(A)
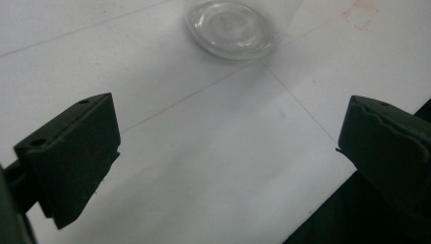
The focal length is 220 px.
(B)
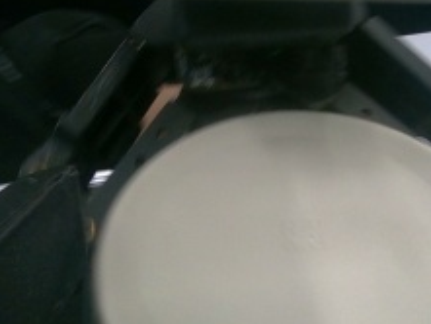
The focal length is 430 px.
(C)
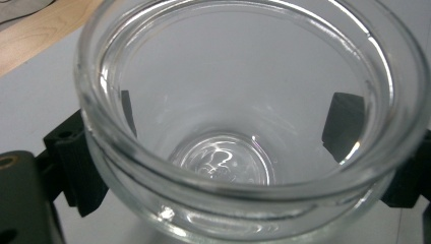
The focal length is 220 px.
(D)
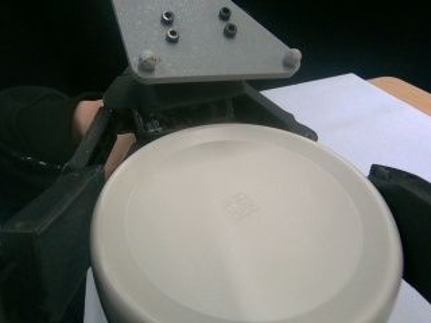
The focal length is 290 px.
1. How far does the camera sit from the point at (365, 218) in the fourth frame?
74 millimetres
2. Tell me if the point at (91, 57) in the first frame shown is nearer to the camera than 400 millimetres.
yes
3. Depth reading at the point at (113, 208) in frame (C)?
128 millimetres
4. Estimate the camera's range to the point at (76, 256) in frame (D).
72 millimetres
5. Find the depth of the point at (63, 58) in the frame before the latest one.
191 millimetres
